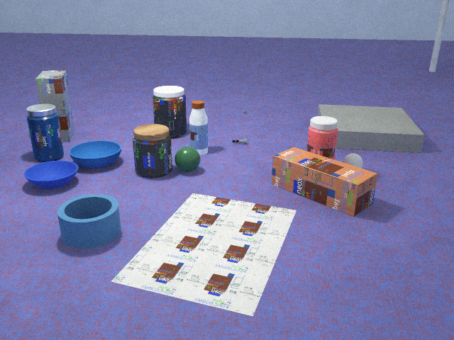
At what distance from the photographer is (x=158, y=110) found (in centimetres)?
114.9

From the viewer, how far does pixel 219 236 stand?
0.74 meters

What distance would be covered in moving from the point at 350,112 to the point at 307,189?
0.48 m

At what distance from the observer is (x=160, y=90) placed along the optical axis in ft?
3.77

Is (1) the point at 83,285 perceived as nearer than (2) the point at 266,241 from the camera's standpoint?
Yes

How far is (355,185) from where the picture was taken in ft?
2.55

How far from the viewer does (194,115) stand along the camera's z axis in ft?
3.40

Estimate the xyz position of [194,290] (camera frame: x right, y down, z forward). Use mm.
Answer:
(-46, 168, 608)

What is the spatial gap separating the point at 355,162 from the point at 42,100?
0.77 meters

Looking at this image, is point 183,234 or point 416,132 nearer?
point 183,234

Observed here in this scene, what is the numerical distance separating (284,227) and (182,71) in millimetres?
1397

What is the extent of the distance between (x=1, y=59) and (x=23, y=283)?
2.00 m

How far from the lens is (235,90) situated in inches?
66.52

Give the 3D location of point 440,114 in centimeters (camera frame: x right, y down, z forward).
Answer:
(68.6, -17.9, 141.0)

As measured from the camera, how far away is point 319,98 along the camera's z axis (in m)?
1.58

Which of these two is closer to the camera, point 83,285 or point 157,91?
point 83,285

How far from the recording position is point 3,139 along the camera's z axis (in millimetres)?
1160
